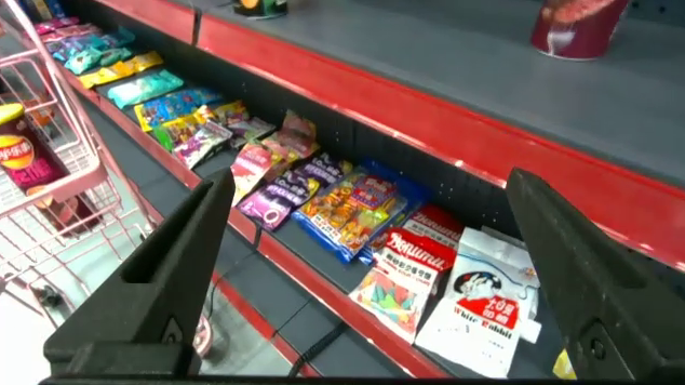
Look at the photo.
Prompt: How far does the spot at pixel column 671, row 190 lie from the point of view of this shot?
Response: 20.0 centimetres

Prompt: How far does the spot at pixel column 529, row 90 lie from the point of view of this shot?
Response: 28.4 centimetres

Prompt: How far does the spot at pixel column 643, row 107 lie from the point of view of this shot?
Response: 26.5 centimetres

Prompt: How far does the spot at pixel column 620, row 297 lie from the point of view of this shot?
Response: 7.6 centimetres

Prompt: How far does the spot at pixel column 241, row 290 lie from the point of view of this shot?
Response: 109.5 centimetres

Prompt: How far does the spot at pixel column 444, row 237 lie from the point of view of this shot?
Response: 68.9 centimetres

